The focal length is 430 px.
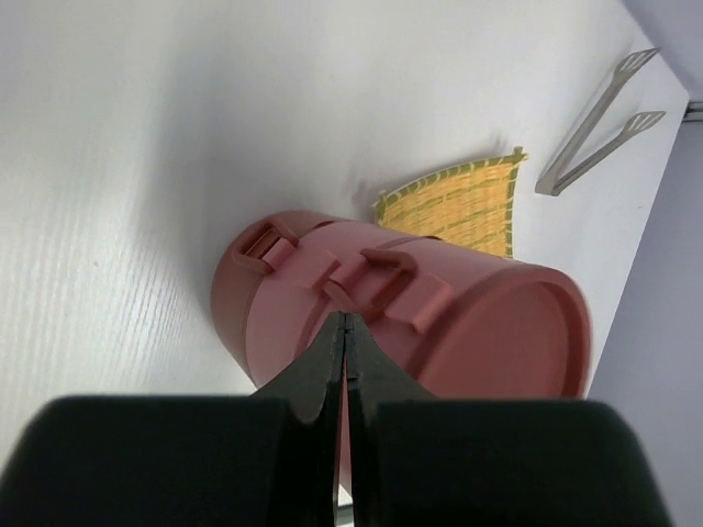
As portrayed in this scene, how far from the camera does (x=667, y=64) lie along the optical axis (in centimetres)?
68.4

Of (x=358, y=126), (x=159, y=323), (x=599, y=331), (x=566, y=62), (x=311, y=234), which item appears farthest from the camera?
(x=599, y=331)

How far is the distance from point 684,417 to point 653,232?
347mm

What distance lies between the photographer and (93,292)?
0.972ft

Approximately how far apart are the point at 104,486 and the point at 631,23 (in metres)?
0.786

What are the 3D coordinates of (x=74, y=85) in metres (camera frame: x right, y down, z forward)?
(-0.174, -0.114, 0.263)

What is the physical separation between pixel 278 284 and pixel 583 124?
0.537 metres

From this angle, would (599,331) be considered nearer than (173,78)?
No

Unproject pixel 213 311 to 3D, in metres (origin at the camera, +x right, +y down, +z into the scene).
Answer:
(-0.108, 0.034, 0.332)

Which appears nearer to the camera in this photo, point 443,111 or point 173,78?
point 173,78

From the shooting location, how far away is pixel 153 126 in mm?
293

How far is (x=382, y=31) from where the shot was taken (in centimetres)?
37.8

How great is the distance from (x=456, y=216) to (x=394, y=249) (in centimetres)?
30.1

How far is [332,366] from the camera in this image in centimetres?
9.5

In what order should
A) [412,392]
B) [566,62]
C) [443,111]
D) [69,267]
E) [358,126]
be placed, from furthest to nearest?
[566,62]
[443,111]
[358,126]
[69,267]
[412,392]

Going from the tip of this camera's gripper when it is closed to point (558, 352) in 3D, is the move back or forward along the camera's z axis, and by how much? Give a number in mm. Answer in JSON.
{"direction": "forward", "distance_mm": 77}

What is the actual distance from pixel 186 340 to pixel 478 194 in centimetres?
34.2

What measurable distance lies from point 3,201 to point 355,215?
261 millimetres

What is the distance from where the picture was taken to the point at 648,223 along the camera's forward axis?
0.844 metres

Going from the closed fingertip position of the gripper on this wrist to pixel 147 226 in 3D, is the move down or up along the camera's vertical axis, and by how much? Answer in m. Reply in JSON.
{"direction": "up", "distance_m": 0.049}

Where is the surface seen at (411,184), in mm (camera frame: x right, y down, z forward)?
(57, -81, 420)

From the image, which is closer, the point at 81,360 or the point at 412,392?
the point at 412,392

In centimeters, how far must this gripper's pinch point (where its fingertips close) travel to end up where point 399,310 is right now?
2.4

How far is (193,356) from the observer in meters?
0.348

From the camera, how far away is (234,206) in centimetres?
33.9

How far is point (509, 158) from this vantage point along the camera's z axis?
0.480 meters

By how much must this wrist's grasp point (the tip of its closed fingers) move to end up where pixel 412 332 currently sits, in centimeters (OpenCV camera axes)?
(2.4, 0.5, 1.0)
